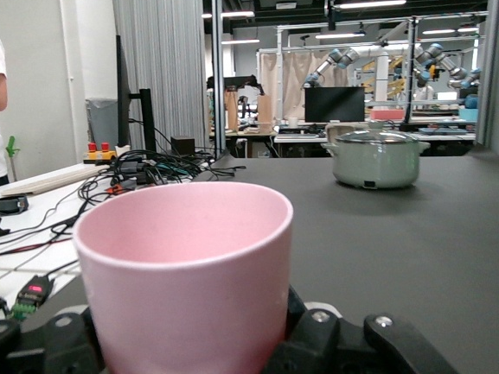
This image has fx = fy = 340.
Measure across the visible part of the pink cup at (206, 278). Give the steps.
Real span ≈ 6.1 cm
Endpoints: (83, 278), (288, 278)
Apparent span = 288 - 83 = 205 px
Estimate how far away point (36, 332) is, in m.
0.107
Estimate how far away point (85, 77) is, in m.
2.363
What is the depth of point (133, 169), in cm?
118.4
